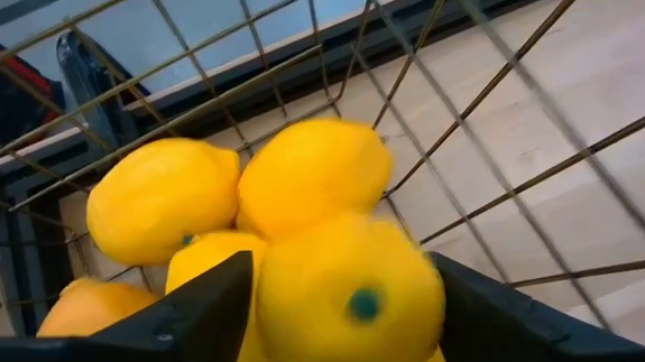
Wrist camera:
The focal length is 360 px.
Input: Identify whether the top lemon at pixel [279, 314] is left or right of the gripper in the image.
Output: Left
